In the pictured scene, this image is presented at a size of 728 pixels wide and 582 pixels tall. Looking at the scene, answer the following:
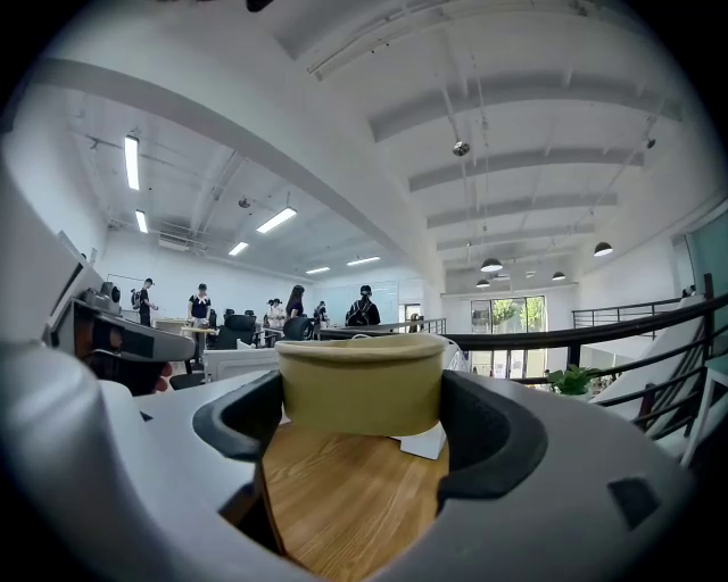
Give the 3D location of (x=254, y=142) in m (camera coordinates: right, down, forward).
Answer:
(-0.688, -0.941, 0.798)

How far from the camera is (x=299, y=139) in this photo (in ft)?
3.41

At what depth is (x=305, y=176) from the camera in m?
1.18

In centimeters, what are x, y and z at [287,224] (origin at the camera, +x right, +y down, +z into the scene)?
(-210.3, -183.0, 449.6)

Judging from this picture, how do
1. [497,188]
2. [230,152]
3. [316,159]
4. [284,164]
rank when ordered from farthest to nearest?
1. [497,188]
2. [230,152]
3. [316,159]
4. [284,164]

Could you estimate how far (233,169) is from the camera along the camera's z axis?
2.18m

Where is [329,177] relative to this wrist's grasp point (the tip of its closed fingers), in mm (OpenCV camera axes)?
(-268, -1003, 1205)

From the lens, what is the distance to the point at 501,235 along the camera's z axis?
4246mm

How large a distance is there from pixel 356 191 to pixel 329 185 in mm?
434

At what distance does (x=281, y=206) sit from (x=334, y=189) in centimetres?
308.7

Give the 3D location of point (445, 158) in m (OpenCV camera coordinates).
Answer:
(1.505, -2.348, 2.482)

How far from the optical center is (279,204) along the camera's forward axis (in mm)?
3609

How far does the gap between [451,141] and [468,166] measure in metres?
0.73

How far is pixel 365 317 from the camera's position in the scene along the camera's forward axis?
7.384ft

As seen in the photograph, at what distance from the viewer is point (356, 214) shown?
172.8 centimetres

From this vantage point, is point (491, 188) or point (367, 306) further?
point (491, 188)

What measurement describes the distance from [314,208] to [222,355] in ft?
13.76

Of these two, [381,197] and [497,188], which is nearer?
[381,197]

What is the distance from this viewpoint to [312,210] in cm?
398.6

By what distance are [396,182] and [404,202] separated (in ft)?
1.42

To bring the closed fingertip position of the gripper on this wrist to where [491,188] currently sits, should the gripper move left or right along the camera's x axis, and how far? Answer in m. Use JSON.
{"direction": "right", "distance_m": 2.853}

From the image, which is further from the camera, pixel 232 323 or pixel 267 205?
pixel 267 205

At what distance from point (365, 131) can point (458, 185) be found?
2.30 meters

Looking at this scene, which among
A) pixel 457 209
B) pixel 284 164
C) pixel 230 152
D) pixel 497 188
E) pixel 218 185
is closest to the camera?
pixel 284 164

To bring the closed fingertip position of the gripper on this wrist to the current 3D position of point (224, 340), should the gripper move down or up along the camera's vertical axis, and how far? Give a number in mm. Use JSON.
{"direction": "down", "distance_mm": 484}

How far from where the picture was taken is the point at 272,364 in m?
0.46

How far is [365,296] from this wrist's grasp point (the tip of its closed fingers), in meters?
2.42
